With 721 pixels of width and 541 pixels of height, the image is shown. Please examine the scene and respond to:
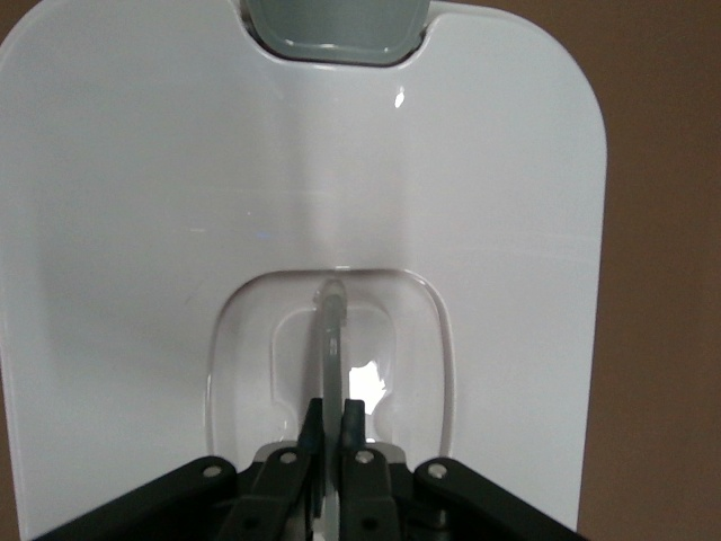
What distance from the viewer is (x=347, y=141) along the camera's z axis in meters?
0.157

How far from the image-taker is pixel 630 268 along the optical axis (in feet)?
1.198

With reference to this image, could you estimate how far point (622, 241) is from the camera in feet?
1.182

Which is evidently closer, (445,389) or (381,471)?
(381,471)

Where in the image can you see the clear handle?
(331, 338)

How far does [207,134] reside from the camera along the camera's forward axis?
152 mm

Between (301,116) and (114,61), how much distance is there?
0.065 metres

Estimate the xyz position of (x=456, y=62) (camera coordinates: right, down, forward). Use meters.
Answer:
(0.034, -0.077, 0.158)

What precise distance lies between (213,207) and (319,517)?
0.108 meters

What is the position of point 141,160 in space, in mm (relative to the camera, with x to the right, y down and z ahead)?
(-78, -40, 151)

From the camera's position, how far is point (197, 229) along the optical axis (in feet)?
0.510

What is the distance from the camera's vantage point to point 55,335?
0.158m

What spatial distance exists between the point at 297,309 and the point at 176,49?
0.099 m

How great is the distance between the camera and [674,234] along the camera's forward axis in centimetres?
36.8

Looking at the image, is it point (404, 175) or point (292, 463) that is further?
point (404, 175)

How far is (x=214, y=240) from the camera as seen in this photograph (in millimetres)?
157

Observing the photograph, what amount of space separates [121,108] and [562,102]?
16.1 centimetres

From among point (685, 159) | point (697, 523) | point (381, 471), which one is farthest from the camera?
point (697, 523)
